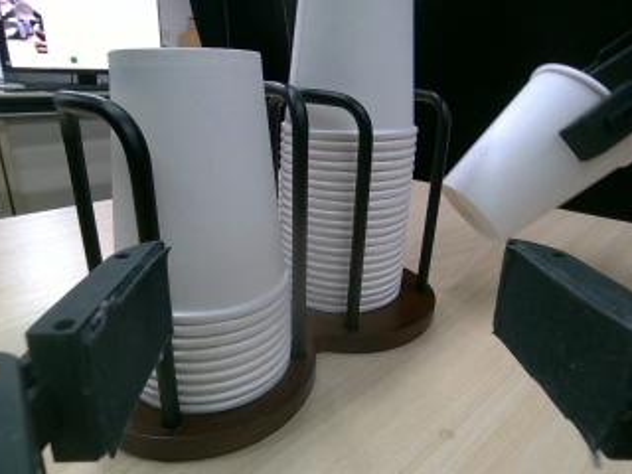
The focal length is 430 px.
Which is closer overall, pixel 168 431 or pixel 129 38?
pixel 168 431

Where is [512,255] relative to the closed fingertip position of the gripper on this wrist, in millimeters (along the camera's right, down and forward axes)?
(37, -3, -22)

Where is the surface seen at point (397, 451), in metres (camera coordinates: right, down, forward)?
(0.031, 0.083, 0.167)

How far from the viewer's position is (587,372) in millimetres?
71

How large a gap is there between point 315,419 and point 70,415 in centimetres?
13.5

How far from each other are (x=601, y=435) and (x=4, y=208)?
1.64 m

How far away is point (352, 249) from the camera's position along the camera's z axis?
0.688ft

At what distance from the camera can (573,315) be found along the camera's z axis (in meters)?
0.07

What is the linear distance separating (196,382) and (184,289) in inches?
1.47

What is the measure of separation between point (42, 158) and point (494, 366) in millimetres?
1556

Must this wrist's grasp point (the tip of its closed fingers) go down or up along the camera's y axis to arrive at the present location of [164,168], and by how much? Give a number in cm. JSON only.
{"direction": "up", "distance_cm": 2.9}

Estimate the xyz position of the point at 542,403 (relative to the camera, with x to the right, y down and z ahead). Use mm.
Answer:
(101, 75, 196)

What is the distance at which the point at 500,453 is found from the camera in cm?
16.9

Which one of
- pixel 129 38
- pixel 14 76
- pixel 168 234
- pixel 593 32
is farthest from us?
pixel 129 38

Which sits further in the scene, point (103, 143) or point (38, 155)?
point (103, 143)

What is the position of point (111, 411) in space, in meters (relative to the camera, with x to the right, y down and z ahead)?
(-0.033, 0.028, 0.066)

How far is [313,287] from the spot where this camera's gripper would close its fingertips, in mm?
127

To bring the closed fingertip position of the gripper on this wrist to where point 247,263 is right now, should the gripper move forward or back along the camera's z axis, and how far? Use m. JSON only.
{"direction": "forward", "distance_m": 0.045}

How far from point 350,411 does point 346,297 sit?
0.216 feet

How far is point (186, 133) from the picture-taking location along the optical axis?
0.14 metres

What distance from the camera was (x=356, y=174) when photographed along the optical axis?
0.20m

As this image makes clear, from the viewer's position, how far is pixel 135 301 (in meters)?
0.07

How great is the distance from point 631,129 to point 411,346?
0.16 m

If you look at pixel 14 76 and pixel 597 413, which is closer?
pixel 597 413

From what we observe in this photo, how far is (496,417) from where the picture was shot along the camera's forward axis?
0.19m

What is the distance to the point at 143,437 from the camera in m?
0.15

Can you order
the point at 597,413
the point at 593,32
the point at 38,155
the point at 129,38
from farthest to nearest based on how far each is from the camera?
the point at 129,38 > the point at 38,155 > the point at 593,32 > the point at 597,413
